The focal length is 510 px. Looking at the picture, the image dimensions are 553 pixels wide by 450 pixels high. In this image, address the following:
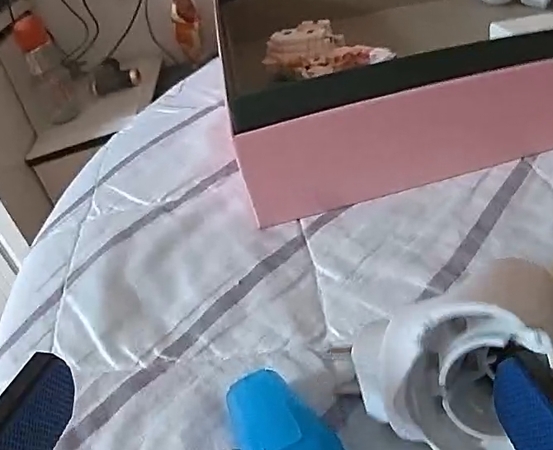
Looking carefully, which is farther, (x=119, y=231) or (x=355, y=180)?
(x=119, y=231)

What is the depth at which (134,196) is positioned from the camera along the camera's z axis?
0.251 meters

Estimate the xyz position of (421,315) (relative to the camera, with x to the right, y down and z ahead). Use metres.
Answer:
(0.033, 0.021, 0.112)

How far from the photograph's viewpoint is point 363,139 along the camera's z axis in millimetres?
196

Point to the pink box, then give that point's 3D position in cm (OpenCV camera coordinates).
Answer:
[481, 105], at (8.4, -4.9, 19.3)

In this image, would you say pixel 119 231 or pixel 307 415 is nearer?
pixel 307 415

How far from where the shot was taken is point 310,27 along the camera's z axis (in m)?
0.319

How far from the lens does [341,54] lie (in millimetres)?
266

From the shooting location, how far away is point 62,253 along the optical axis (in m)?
0.229

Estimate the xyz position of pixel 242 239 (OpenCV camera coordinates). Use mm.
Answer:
(-14, 6, 210)

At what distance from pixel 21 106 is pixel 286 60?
95.7cm

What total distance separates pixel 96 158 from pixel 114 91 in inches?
36.38

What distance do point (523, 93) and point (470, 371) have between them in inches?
5.09

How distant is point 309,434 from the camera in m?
0.122

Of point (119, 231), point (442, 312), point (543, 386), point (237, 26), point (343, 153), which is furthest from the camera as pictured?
point (237, 26)

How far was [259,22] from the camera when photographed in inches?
14.74

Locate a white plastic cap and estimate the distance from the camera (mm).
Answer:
[423,369], 113 mm

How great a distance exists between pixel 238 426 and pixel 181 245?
0.099m

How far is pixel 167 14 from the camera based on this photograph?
1.222 metres
